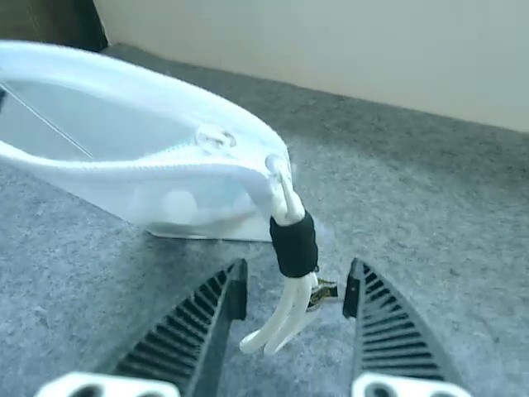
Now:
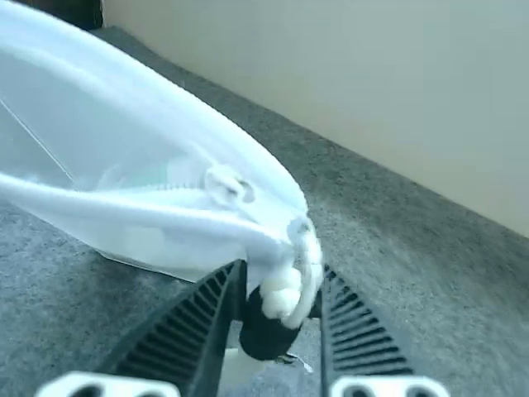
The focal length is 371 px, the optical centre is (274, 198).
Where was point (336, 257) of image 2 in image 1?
[360, 194]
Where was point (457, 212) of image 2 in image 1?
[474, 130]
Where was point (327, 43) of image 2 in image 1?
[312, 1]
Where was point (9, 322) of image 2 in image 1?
[91, 298]
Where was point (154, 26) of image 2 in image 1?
[154, 32]
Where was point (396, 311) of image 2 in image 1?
[423, 227]
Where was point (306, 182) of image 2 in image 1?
[320, 137]
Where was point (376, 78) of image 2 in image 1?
[366, 21]
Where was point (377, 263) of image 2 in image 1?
[399, 191]
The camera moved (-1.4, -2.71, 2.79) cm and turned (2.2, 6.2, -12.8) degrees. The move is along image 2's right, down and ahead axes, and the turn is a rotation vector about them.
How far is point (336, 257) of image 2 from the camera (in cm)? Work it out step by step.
In image 1: (360, 194)
Lens distortion: small
Without the rotation = (360, 194) rotated by (-2.2, -6.2, 12.8) degrees = (316, 222)
Shift in y = 222 − 257 = -35 px
Pixels from centre = 222 − 198 = 24 px
Depth = (focal length × move down − pixels from centre × move ahead) ÷ shift = (371 × (-2.71) − 24 × 2.79) ÷ (-35) = (-1005.41 − 66.96) ÷ (-35) = -1072.37 ÷ (-35) = 30.6 cm
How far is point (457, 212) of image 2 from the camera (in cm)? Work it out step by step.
In image 1: (474, 130)
Lens distortion: small
Without the rotation = (474, 130) rotated by (-2.2, -6.2, 12.8) degrees = (432, 187)
Shift in x = 432 − 457 = -25 px
Pixels from centre = 432 − 274 = 158 px
Depth = (focal length × move right − pixels from centre × move ahead) ÷ shift = (371 × (-1.4) − 158 × 2.79) ÷ (-25) = (-519.4 − 440.82) ÷ (-25) = -960.22 ÷ (-25) = 38.4 cm
